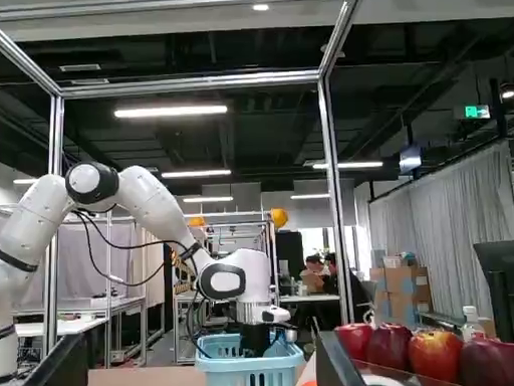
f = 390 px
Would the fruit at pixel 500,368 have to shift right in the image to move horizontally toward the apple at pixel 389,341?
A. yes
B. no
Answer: B
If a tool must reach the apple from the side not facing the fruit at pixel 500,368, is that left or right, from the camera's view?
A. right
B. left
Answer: B
